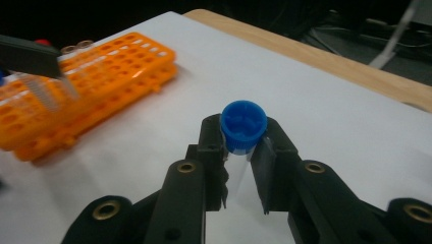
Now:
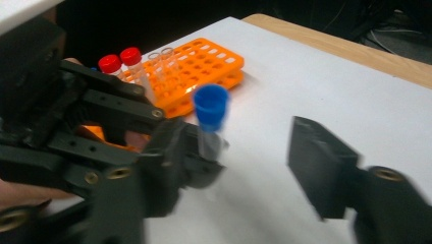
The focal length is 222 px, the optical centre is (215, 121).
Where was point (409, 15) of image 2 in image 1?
[340, 15]
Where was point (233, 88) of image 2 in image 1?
[167, 82]
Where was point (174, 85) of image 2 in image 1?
[101, 81]
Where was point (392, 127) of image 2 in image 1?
[308, 112]
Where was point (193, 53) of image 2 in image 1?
[124, 47]
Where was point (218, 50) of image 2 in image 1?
[151, 44]
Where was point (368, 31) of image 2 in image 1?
[309, 28]
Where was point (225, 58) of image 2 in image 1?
[157, 52]
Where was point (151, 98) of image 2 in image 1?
[74, 95]
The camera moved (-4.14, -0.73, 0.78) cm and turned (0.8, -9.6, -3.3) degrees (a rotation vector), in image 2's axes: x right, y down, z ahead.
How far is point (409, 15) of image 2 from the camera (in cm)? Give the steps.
In image 1: (340, 15)
Lens distortion: small
Without the rotation = (340, 15) rotated by (-0.8, 9.6, 3.3) degrees = (400, 15)
Disparity in x = 400 - 409 = -9 px, too small to triangulate
Depth ~ 149.1 cm
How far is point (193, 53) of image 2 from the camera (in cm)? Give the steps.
In image 1: (124, 47)
Lens distortion: small
Without the rotation = (124, 47) rotated by (-0.8, 9.6, 3.3) degrees = (169, 50)
Disparity in x = 169 - 193 = -24 px
Pixels from centre = 169 - 215 = -46 px
Depth = (focal length * move right - pixels from centre * move ahead) / disparity = (222 * (-4.14) - (-46) * 0.78) / (-24) = (-919.08 - (-35.88)) / (-24) = -883.2 / (-24) = 36.8 cm
